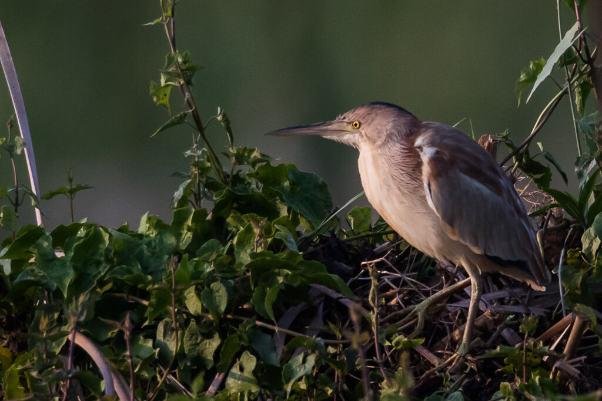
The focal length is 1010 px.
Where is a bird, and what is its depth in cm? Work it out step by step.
Pixel: (440, 195)
Endpoints: (348, 111), (543, 289)
Size in the image = √((543 − 348)² + (289 − 111)²) = 264 px
Physical size ≈ 19.5 cm
Depth = focal length × physical size ÷ size in the image = 1010 × 19.5 ÷ 264 = 74.6 cm
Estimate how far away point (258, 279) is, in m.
0.639
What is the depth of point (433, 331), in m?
0.679
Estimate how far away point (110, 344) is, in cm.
64.1
